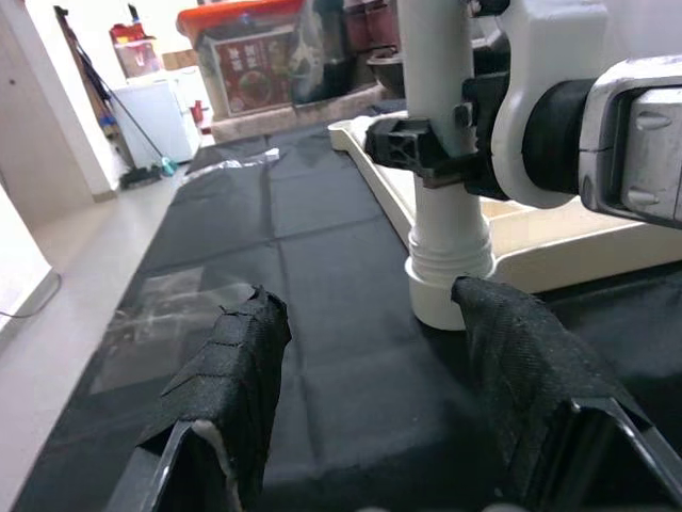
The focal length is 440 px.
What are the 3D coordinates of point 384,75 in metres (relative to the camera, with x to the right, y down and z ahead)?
(0.087, -0.436, 1.035)

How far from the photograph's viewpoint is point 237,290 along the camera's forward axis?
1.206 ft

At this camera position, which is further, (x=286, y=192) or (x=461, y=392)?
(x=286, y=192)

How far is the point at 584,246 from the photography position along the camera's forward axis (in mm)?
270

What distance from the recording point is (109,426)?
9.94 inches

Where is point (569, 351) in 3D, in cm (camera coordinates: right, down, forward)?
(3.5, 1.5, 6.9)

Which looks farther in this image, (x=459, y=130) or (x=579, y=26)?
(x=459, y=130)

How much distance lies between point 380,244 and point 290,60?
98.8 centimetres

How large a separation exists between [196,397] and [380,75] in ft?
3.582

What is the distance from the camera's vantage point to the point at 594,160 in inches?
5.79

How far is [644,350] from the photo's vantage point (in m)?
0.229

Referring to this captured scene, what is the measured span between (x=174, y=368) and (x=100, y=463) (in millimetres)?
71

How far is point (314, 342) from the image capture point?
11.31 inches

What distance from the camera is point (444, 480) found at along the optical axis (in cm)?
19.7

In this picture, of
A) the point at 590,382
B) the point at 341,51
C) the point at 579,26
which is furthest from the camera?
the point at 341,51

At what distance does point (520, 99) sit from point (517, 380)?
13.1cm

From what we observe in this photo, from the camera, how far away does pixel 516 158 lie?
0.175 metres

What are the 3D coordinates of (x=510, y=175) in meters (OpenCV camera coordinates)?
(0.067, -0.033, 0.178)

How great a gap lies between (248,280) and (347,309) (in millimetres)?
110

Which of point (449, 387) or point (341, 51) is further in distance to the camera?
point (341, 51)

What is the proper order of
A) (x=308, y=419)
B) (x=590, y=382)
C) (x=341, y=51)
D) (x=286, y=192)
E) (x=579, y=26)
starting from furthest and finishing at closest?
(x=341, y=51) > (x=286, y=192) > (x=308, y=419) > (x=579, y=26) > (x=590, y=382)

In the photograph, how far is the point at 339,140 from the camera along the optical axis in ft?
2.267
